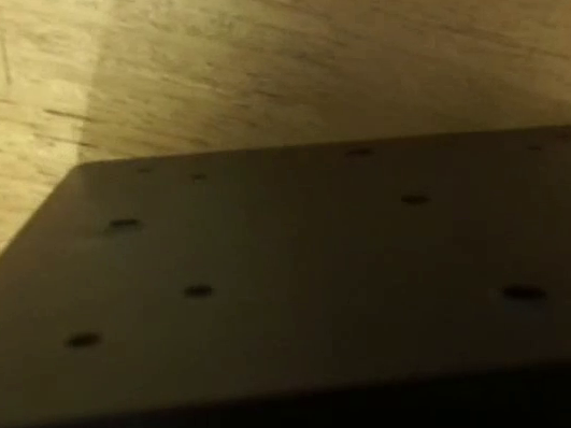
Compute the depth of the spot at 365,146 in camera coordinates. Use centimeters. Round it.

20 centimeters.

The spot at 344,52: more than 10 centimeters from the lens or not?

Yep.

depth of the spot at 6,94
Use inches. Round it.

8 inches.

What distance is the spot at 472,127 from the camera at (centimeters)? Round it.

20 centimeters.

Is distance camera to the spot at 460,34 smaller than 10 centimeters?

Nope.

